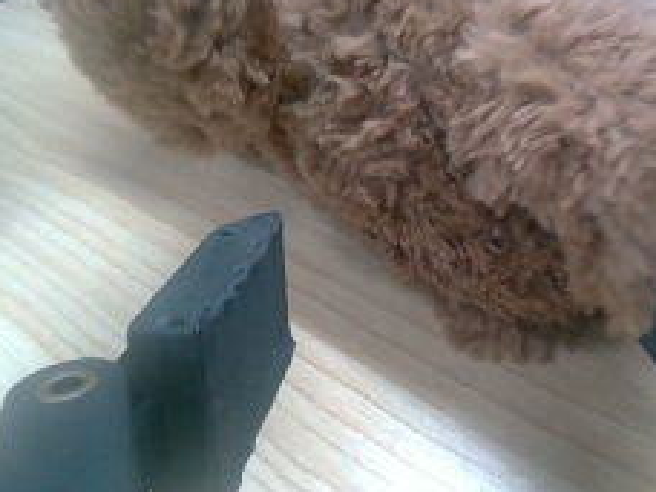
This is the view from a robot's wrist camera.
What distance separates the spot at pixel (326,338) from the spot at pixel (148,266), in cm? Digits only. 8.0
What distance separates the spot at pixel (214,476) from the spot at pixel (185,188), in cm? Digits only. 21.6
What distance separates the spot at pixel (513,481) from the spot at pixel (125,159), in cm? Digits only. 22.5
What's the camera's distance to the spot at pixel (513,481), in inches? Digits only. 6.1
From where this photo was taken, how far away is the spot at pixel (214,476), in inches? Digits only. 2.8
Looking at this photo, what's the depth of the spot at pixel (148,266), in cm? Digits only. 24.1
